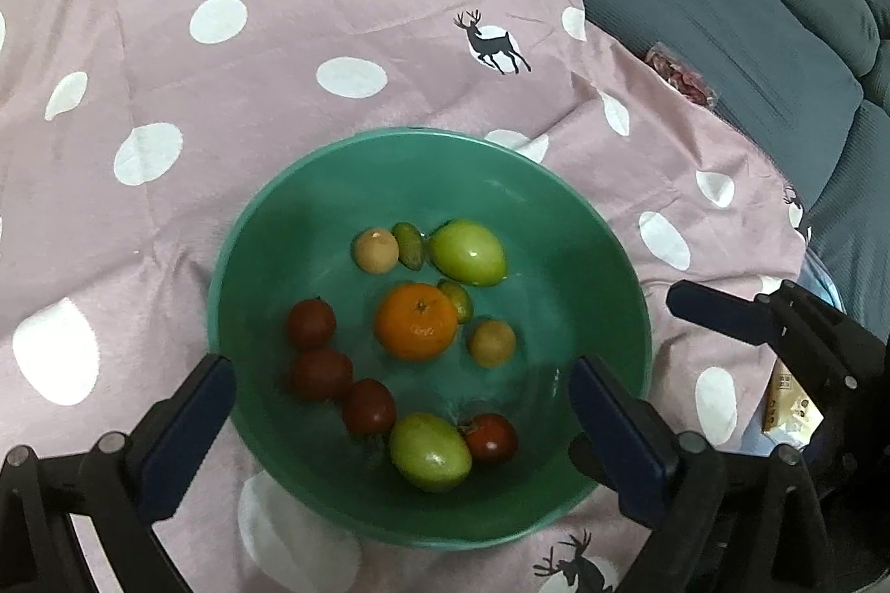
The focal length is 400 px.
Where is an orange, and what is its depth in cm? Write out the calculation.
Position in the image: (417, 319)
Edges: (387, 350), (444, 293)
Size in pixels = sqrt((444 - 387)^2 + (350 - 293)^2) = 81 px
True size ≈ 4.3 cm
Distance = focal length * true size / size in pixels = 400 * 4.3 / 81 = 21.2 cm
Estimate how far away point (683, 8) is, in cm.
42.8
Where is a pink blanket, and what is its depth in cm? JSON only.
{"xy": [86, 115], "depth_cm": 28.7}
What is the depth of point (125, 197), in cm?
25.1
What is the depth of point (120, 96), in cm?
30.2
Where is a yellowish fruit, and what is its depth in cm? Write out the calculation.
Position in the image: (493, 340)
Edges: (472, 356), (512, 329)
Size in pixels = sqrt((512 - 472)^2 + (356 - 329)^2) = 48 px
True size ≈ 2.8 cm
Distance = focal length * true size / size in pixels = 400 * 2.8 / 48 = 23.3 cm
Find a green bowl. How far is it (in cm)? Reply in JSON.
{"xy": [568, 296], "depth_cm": 23.0}
